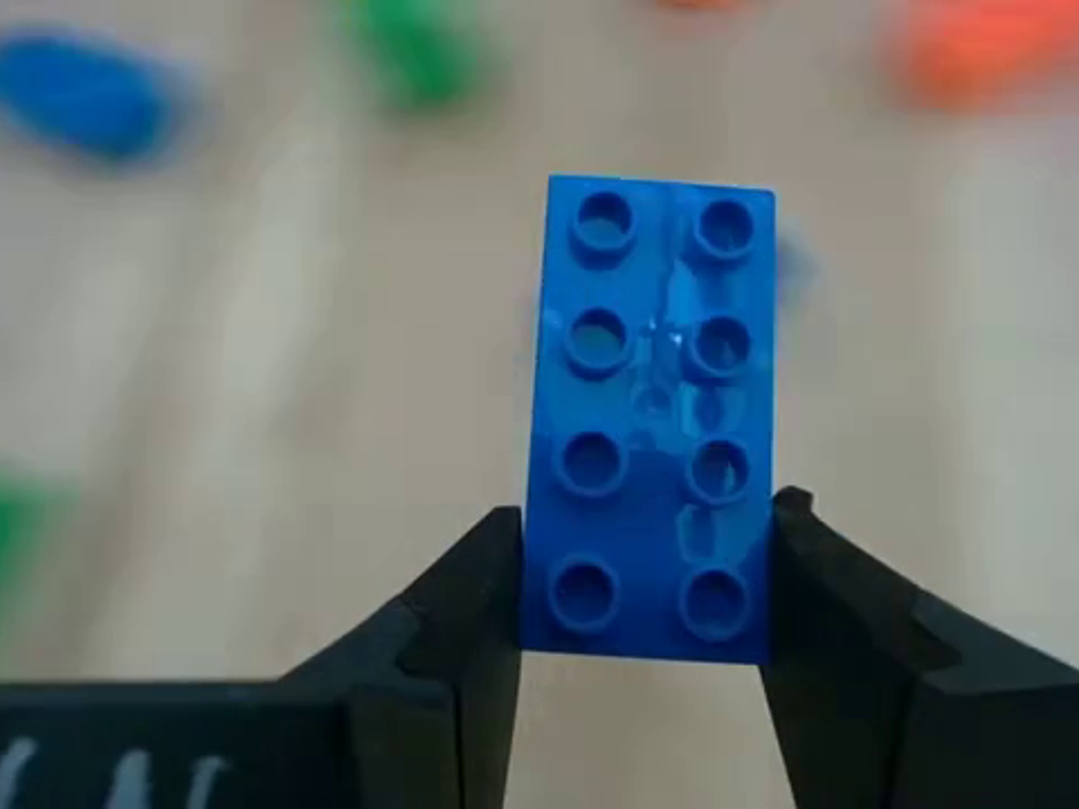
(1) The blue block at pixel <650, 452> is fixed. To meet it, should the orange block at pixel <976, 43> go farther from the camera or closer to the camera? Pick one of those two.
a. farther
b. closer
Solution: b
(2) Is the blue block at pixel <650, 452> slimmer than 10 millimetres?
a. Yes
b. No
Solution: b
(3) Horizontal direction for moving the blue block at pixel <650, 452> to the orange block at pixel <976, 43>? (left/right)
a. right
b. left
Solution: a
(4) As seen in the frame, should the blue block at pixel <650, 452> be carried up or down to reach the orange block at pixel <976, 43>?
a. down
b. up
Solution: b
